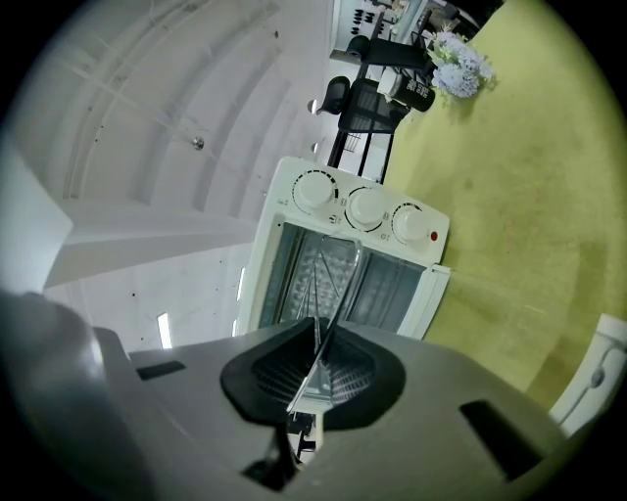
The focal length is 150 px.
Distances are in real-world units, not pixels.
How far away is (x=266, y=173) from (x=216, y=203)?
2165mm

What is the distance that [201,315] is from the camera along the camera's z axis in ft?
11.66

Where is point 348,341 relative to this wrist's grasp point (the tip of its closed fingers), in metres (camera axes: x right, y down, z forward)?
(0.025, -0.001, -0.035)

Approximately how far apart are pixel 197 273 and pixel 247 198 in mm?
2593

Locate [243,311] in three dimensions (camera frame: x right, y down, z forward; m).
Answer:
(-0.101, 0.091, 0.185)

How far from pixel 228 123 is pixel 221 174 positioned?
1232mm

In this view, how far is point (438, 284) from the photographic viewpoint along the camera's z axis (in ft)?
0.54

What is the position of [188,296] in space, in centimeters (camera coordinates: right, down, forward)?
(-327.8, 130.8, 302.5)

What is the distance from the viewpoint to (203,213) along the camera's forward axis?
2924 millimetres

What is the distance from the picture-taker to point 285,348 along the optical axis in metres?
0.07

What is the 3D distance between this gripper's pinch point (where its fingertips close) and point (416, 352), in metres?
0.08

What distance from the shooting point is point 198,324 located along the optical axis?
3.44m

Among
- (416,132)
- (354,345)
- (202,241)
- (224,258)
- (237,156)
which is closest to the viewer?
(354,345)

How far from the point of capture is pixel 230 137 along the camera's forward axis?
2.79m

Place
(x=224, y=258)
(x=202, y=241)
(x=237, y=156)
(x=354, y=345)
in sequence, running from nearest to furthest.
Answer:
(x=354, y=345), (x=202, y=241), (x=237, y=156), (x=224, y=258)

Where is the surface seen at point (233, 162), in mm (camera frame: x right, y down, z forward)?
(-2111, -2155, 3238)

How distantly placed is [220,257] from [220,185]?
2.13 meters

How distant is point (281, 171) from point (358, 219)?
110 millimetres

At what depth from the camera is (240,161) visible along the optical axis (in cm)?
344.4

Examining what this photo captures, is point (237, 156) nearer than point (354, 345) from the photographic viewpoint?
No

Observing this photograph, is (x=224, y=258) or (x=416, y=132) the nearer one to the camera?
(x=416, y=132)

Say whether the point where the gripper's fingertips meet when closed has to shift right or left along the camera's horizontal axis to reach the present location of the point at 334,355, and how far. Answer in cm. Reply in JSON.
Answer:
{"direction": "right", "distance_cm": 1.9}

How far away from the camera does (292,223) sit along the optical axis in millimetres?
189

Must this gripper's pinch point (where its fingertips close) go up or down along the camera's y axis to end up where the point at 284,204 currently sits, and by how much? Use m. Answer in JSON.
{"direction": "up", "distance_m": 0.103}

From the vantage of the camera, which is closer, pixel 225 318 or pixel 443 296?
pixel 443 296

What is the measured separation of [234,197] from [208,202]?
87.7cm

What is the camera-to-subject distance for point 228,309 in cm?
479.4
